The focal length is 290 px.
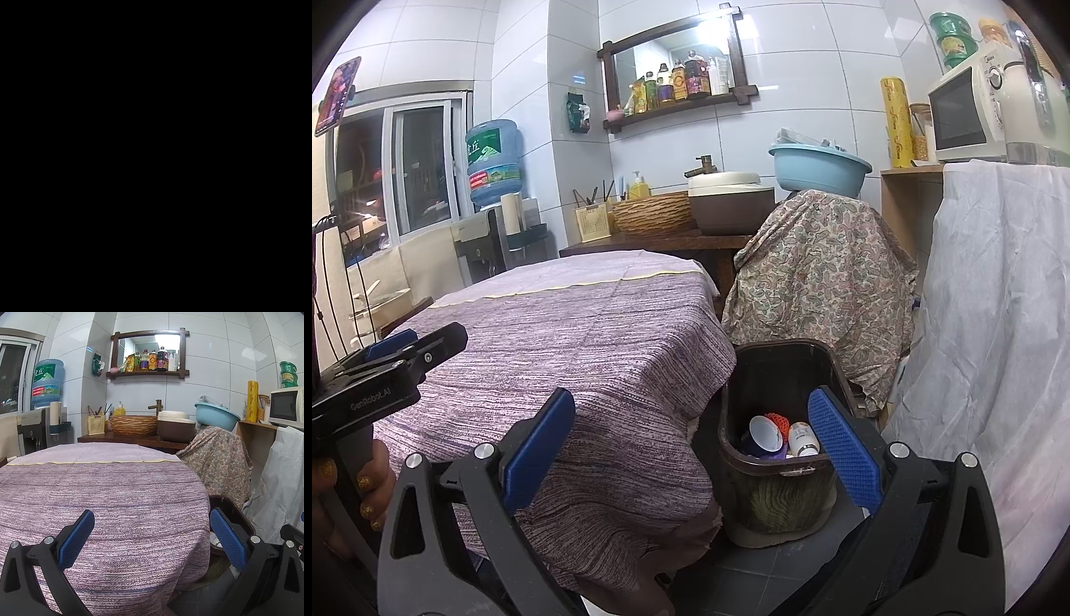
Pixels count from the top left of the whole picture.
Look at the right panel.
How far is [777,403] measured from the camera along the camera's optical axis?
616mm

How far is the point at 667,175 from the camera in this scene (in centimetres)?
129.0

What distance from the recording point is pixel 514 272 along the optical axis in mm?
755

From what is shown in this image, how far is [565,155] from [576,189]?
172 millimetres

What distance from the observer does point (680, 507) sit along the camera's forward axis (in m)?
0.299

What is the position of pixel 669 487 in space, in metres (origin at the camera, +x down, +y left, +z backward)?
(0.206, 0.025, -0.285)

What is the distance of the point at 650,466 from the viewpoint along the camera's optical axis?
0.877 feet

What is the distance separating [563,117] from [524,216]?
1.586 ft

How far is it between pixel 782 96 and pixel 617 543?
1.448 metres

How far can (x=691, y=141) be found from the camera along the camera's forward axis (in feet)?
3.874

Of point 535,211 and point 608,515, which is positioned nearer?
point 608,515

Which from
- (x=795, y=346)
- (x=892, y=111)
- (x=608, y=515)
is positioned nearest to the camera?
(x=608, y=515)

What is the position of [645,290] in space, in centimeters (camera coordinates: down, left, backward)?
(-2.5, 7.4, -47.0)

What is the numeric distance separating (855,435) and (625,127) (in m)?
1.557

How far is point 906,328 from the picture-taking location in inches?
28.08

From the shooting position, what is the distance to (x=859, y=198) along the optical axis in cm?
101.8

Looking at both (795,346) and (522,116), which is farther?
(522,116)
